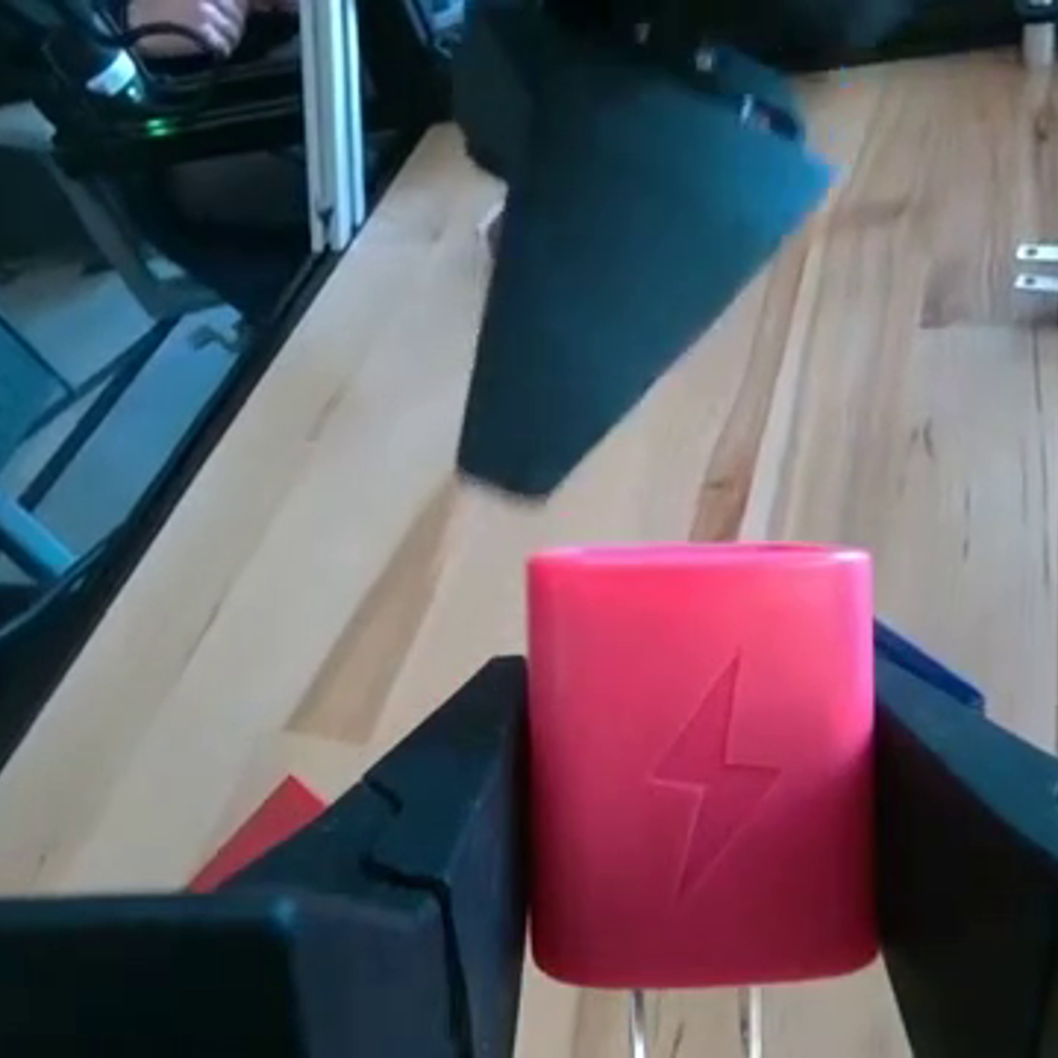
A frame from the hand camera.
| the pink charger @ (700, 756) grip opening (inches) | 1.2 |
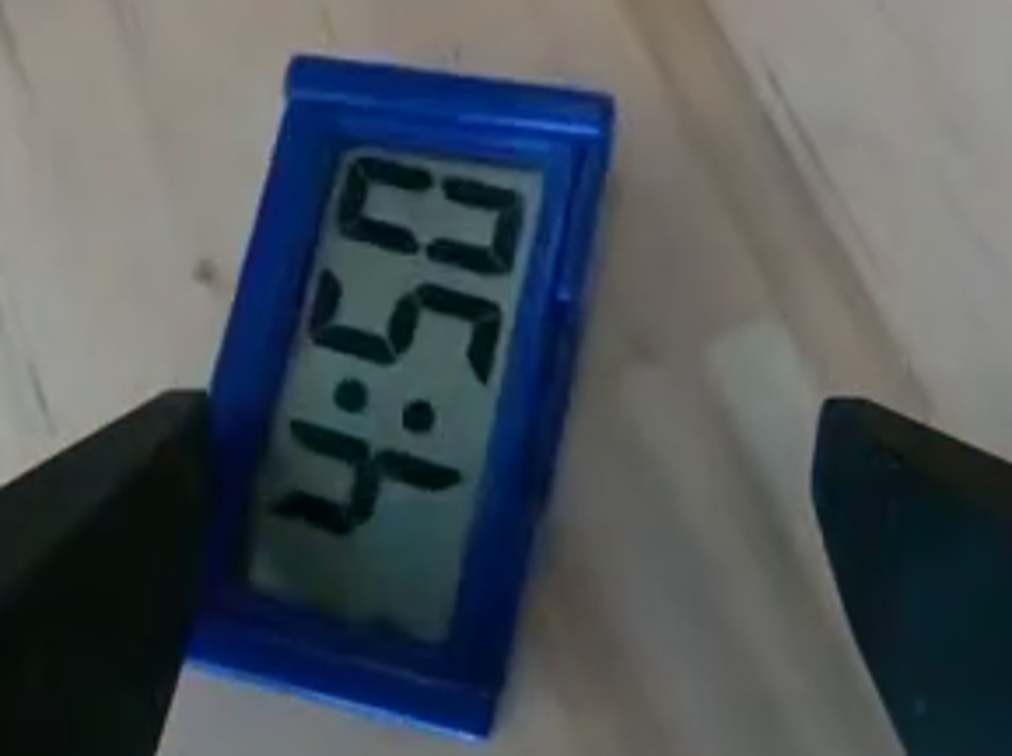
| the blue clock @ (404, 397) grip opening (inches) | 1.4 |
